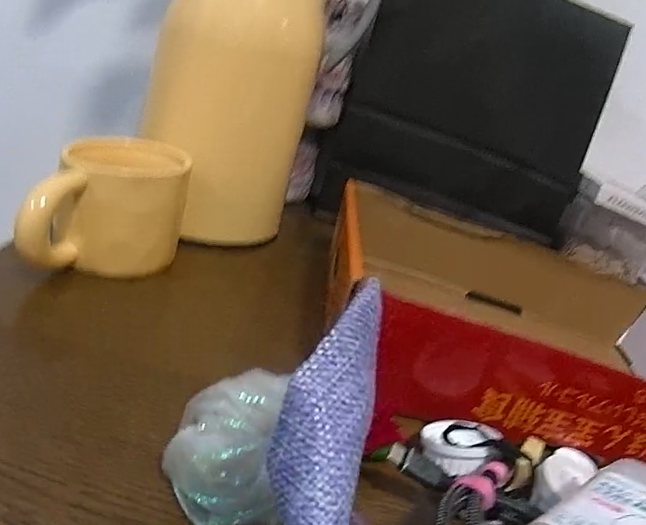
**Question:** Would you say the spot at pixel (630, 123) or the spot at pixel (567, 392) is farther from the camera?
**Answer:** the spot at pixel (630, 123)

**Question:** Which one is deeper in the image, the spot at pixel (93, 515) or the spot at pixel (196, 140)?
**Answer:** the spot at pixel (196, 140)

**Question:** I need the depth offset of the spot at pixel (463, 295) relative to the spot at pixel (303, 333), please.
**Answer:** around 14.7 cm

